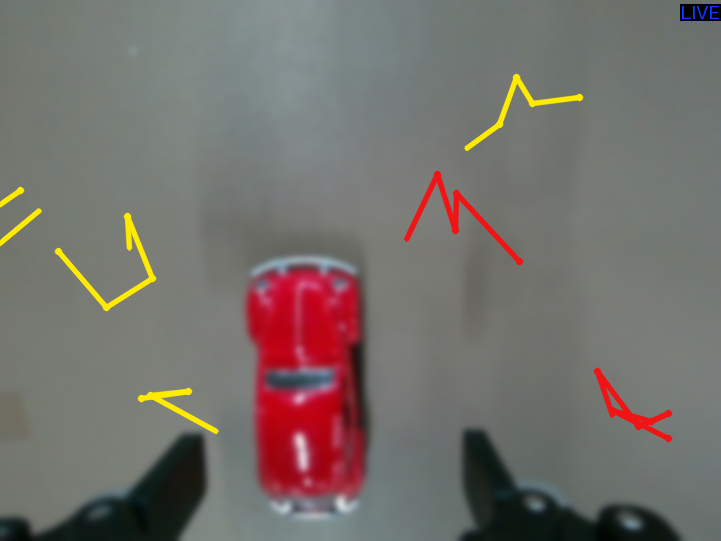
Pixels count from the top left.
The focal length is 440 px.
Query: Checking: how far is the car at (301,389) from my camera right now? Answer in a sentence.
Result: The car at (301,389) is at a depth of 0.163 metres.
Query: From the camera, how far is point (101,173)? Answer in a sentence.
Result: The depth of point (101,173) is 0.184 metres.
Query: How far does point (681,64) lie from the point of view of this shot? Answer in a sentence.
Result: The camera sees point (681,64) at a depth of 0.176 metres.
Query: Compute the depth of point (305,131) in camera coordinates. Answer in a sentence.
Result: Judging by eye, point (305,131) is 0.181 metres from the camera.
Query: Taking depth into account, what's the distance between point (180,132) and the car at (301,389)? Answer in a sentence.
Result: The Euclidean distance from point (180,132) to the car at (301,389) measures 0.116 metres.
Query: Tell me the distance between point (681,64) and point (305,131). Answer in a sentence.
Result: Point (681,64) and point (305,131) are 0.155 metres apart.
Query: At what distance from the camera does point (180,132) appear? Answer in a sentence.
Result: The camera's distance to point (180,132) comes out to 0.181 metres.
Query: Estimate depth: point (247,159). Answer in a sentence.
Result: From where the picture was taken, point (247,159) is about 0.182 metres away.
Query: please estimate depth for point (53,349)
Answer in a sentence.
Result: The photo places point (53,349) at a depth of 0.196 metres.
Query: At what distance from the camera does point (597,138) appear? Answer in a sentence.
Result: The camera sees point (597,138) at a depth of 0.180 metres.
